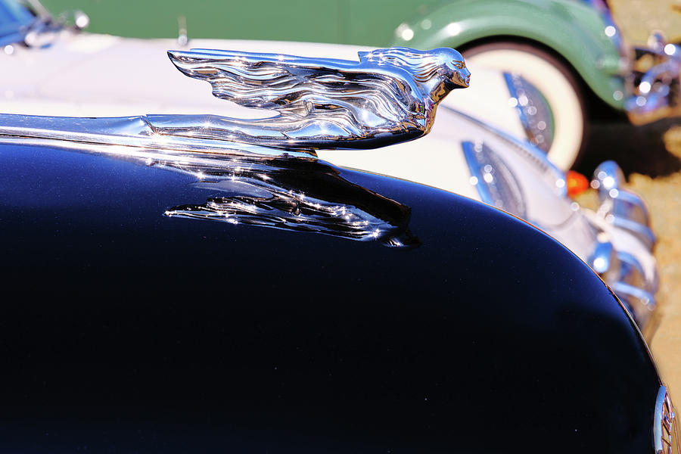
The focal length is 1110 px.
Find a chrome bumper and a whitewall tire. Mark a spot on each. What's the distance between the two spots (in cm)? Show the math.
Chrome bumper: pixel (624, 261), depth ~ 250.2 cm
Whitewall tire: pixel (548, 88), depth ~ 385.3 cm
Offset across the image ~ 56.5 cm
Depth offset = 385.3 - 250.2 = 135.1 cm
Total distance = sqrt(offset across the image**2 + depth offset**2) = sqrt(56.5**2 + 135.1**2) = 146.4 cm
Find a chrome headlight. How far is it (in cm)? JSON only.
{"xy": [531, 110], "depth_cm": 286.1}
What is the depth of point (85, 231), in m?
1.520
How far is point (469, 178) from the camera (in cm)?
221.8
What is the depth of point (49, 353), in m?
1.408
